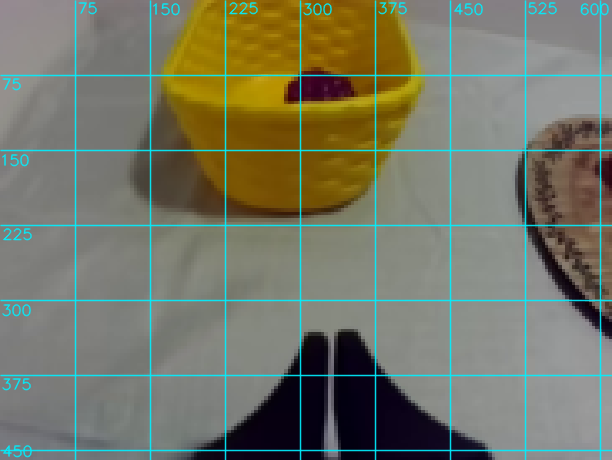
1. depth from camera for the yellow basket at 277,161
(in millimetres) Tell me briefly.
Maybe 324mm.
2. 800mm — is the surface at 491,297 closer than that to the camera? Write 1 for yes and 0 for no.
1
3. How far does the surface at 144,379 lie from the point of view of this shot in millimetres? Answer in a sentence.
It's 289mm away.
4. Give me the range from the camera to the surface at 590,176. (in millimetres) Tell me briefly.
About 409mm from the camera.
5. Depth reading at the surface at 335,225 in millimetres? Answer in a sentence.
I'd say 377mm.
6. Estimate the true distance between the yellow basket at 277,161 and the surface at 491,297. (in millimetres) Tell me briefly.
Roughly 183mm.
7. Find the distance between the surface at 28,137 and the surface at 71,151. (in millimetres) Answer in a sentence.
It's about 75mm.
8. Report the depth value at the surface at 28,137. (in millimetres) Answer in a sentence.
The surface at 28,137 sits about 465mm away.
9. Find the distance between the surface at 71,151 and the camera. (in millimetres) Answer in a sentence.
The camera is 449mm from the surface at 71,151.
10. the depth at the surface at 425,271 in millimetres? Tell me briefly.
Somewhere near 345mm.
